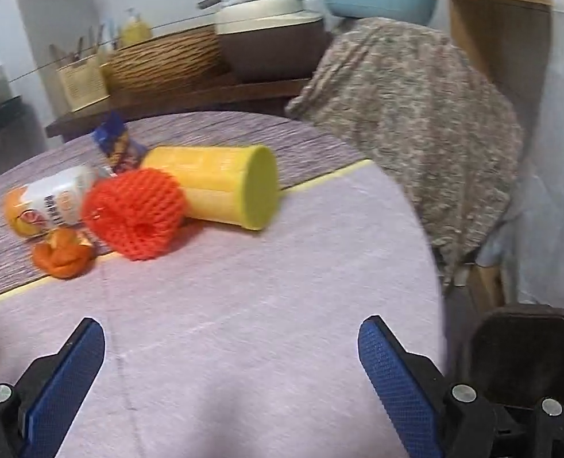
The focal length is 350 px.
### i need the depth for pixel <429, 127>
73 centimeters

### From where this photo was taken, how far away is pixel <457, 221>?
85 centimeters

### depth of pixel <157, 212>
26 centimeters

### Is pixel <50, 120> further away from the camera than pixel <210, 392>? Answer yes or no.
Yes

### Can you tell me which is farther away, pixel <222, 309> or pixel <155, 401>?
Pixel <222, 309>

